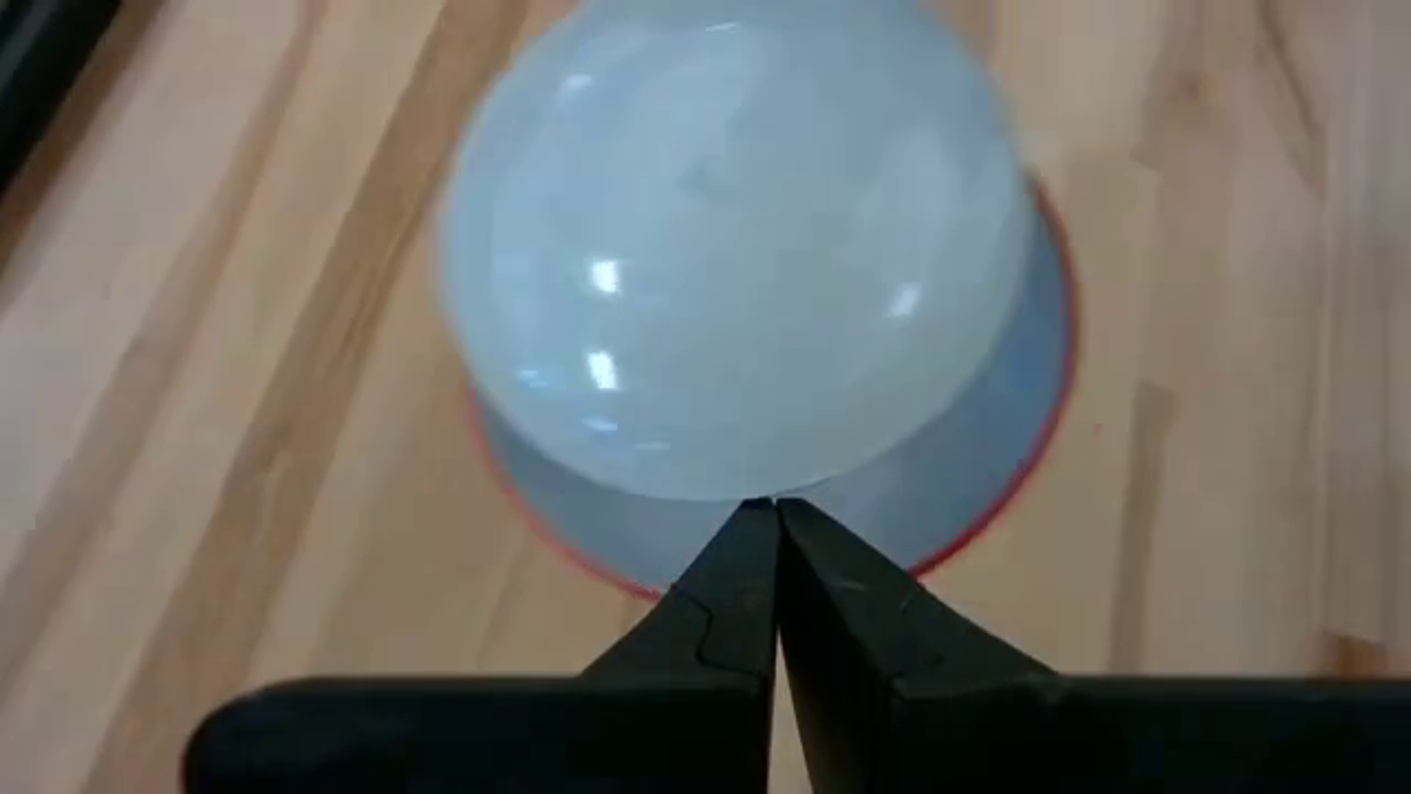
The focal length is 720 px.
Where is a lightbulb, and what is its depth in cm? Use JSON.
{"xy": [739, 243], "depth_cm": 10.6}
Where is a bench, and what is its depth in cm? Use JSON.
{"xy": [199, 398], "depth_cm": 23.8}
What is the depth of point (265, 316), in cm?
24.7
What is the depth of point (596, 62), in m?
0.114
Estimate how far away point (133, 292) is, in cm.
24.1
